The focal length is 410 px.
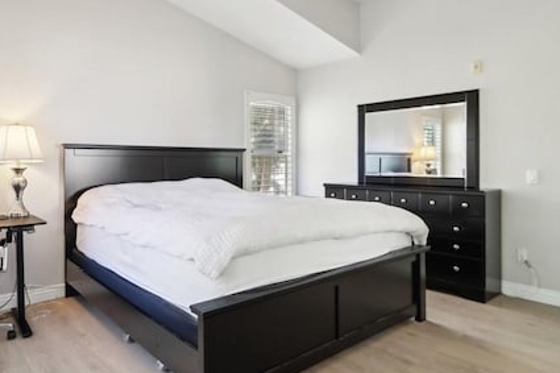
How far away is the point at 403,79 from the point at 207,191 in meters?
2.49

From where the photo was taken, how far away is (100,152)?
3.58 metres

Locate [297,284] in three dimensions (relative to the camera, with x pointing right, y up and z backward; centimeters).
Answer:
(8, -52, -224)

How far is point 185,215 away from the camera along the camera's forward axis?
242 centimetres

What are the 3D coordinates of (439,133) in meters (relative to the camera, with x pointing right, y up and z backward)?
(1.58, 0.54, -4.34)

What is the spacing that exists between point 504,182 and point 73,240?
393 centimetres

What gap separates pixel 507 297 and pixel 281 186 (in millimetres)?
2683

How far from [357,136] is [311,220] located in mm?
2800

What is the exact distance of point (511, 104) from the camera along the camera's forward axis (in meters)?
3.91

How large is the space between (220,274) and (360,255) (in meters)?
1.13

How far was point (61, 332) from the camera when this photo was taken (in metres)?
2.79

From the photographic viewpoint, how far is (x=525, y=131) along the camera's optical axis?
12.7ft

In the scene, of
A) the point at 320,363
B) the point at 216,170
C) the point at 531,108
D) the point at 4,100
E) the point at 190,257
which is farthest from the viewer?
the point at 216,170

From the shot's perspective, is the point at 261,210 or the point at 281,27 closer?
the point at 261,210

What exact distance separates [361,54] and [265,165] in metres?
1.77

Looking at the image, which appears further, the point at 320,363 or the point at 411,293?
the point at 411,293

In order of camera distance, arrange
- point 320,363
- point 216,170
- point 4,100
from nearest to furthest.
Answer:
point 320,363 → point 4,100 → point 216,170

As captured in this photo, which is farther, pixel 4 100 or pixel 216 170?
pixel 216 170

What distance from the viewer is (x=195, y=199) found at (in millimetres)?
3232

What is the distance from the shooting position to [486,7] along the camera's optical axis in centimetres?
398

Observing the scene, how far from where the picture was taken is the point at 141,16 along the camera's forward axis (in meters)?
3.91

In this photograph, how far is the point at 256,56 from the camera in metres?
5.02

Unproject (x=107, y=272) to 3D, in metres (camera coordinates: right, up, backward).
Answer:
(-1.24, -0.61, -2.80)
